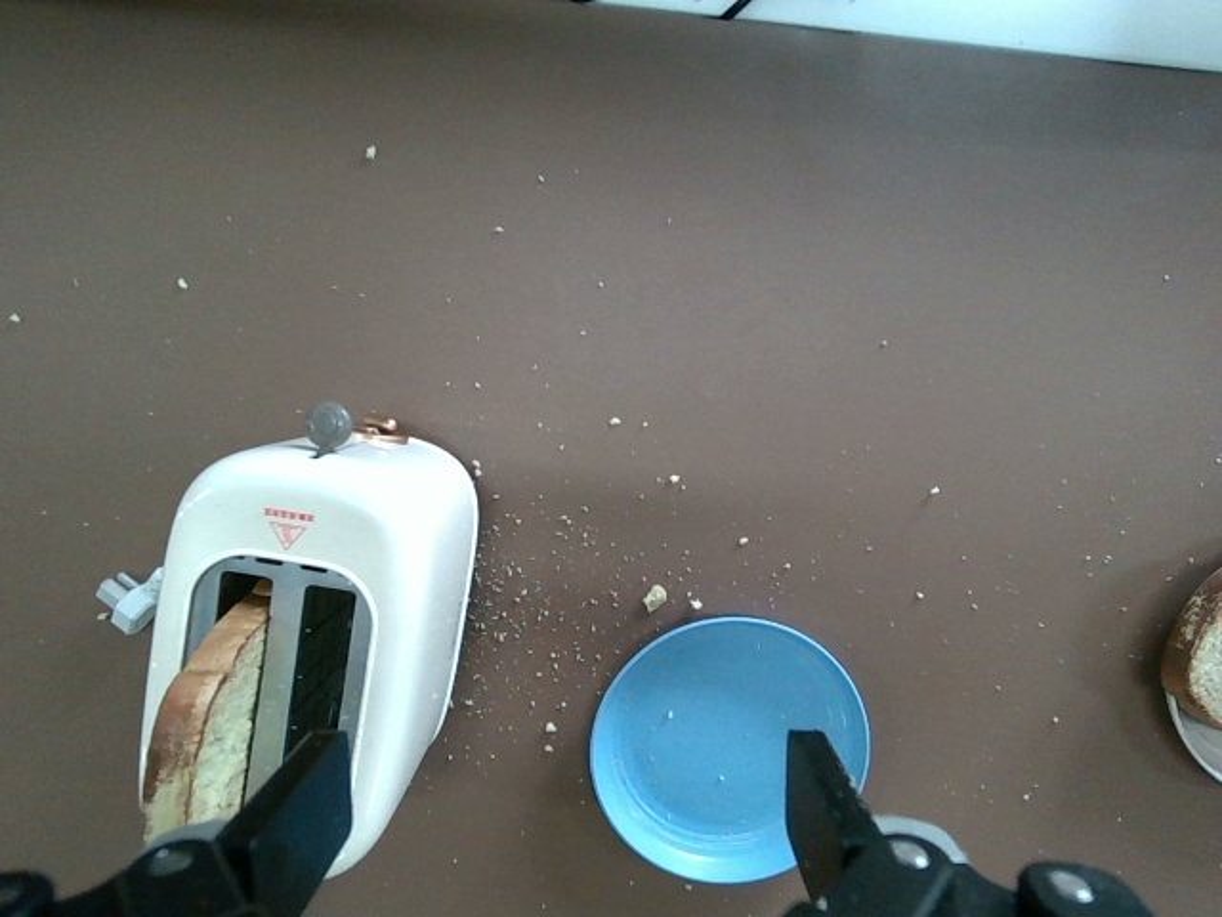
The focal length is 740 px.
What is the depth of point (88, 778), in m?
0.528
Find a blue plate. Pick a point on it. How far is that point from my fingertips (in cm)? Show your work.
Where the fingertips would meet: at (571, 746), depth ≈ 16.4 cm
Blue plate: at (697, 715), depth ≈ 53.3 cm
Ahead = object depth − fingertip depth = 53.3 − 16.4 = 36.9 cm
Right of the fingertips ≈ 6.8 cm
Down from the fingertips ≈ 11.7 cm
Straight-line distance = √(ahead² + right² + down²) = √(36.9² + 6.8² + 11.7²) = 39.3 cm
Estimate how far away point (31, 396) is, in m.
0.499
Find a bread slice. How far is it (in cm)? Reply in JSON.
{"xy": [1194, 644], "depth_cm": 49.5}
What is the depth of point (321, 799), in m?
0.136
